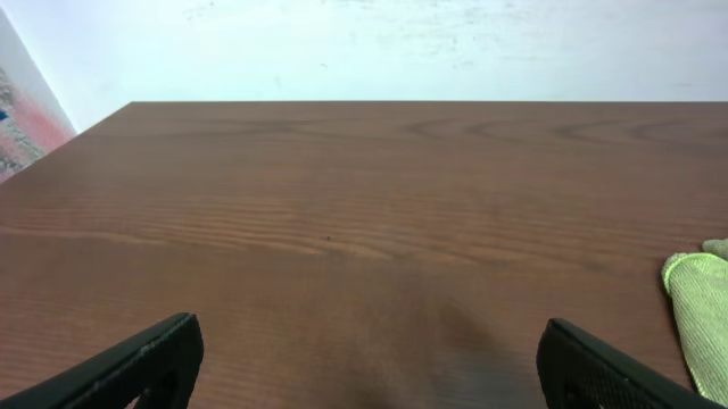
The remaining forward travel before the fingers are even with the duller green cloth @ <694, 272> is 0.15 m.
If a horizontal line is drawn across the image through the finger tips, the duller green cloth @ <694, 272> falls above it.
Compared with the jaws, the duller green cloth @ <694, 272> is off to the right.
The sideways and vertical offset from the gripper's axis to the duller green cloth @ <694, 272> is 0.25 m to the right and 0.09 m down.
